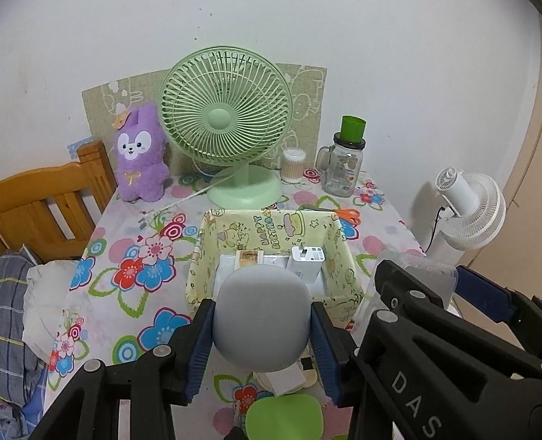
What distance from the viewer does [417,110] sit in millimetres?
581

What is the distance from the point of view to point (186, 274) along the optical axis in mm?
375

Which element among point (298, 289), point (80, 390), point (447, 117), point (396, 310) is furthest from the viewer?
point (447, 117)

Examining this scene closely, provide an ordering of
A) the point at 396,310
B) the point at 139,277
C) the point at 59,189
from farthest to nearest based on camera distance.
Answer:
the point at 59,189 > the point at 139,277 > the point at 396,310

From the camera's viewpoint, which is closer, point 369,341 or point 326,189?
point 369,341

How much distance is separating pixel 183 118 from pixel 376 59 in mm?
500

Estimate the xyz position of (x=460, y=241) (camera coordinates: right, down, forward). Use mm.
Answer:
(621, 50, 611)

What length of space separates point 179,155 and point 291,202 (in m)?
0.31

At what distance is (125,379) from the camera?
0.190ft

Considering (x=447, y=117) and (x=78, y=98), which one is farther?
(x=447, y=117)

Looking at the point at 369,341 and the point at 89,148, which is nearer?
the point at 369,341

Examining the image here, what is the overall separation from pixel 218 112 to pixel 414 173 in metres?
0.71

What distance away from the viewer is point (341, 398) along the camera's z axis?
0.194ft

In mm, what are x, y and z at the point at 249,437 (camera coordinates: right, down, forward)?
(-21, 245, 191)

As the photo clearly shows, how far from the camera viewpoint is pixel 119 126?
45.0 cm

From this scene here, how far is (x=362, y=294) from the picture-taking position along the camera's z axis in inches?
9.77

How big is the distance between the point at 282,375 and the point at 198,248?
0.18 meters

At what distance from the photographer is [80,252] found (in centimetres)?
65.4

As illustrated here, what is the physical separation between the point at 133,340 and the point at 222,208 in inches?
12.66

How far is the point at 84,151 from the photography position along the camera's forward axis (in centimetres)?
46.0

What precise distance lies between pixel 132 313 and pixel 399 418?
1.234 ft

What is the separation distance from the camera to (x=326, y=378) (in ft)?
0.24

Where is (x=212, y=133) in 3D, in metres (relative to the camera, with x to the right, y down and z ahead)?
(-0.088, -0.137, 0.353)
